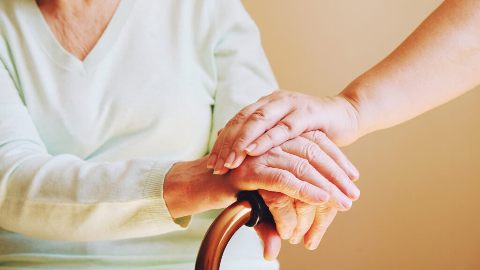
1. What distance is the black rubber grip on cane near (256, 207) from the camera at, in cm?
Around 60.8 centimetres.
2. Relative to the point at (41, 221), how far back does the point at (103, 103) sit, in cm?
Around 12.2 centimetres.
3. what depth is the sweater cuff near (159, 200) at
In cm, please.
Around 69.4 centimetres.
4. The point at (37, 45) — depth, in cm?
Around 86.1 centimetres.
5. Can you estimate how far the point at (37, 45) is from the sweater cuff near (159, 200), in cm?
Around 34.2 centimetres.
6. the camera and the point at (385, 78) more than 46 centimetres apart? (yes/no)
Yes.
